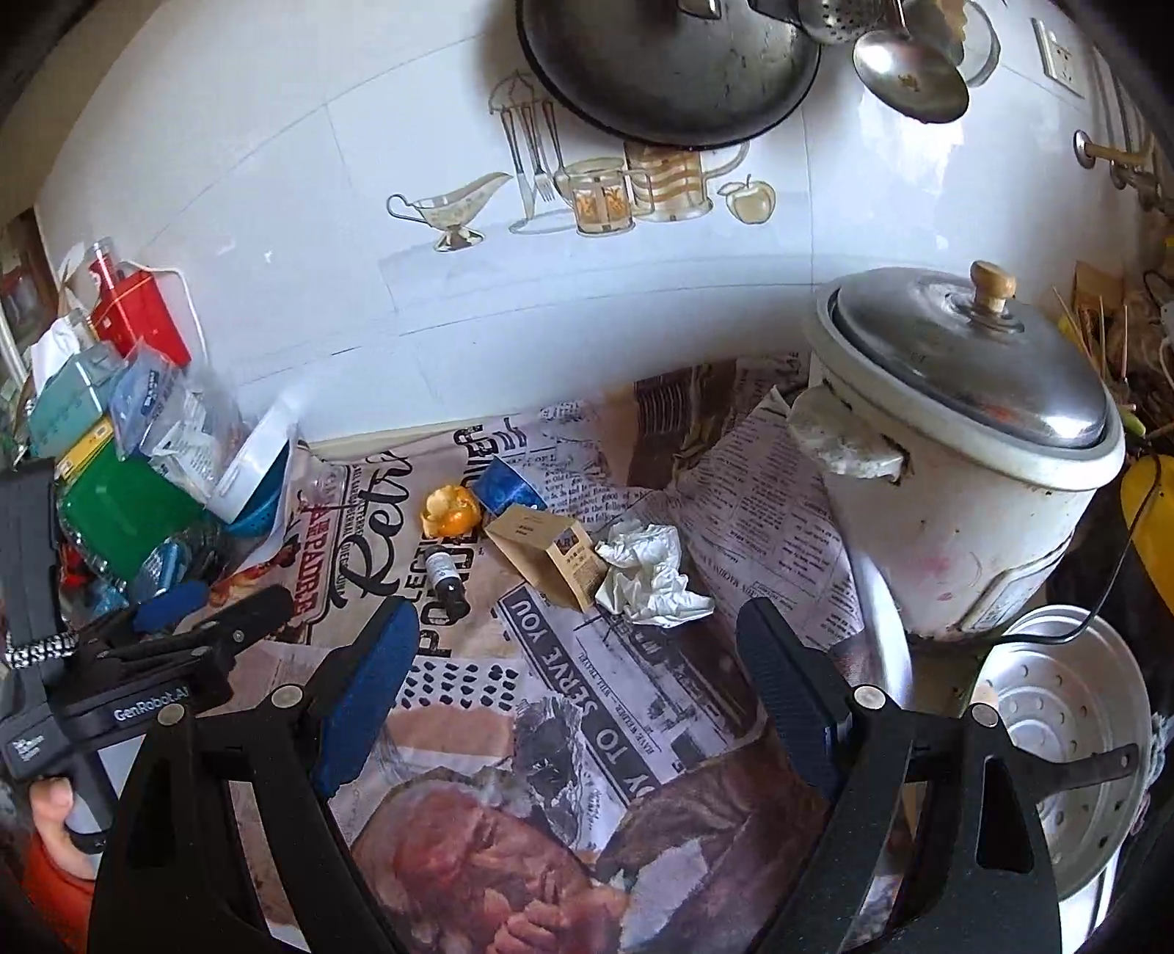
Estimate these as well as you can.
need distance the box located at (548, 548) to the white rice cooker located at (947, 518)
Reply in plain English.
252 mm
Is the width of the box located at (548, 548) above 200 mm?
No.
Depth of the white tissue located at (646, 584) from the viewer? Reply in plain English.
Somewhere near 304 mm.
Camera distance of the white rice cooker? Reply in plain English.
The depth is 163 mm.
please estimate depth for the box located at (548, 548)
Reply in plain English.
Around 314 mm.
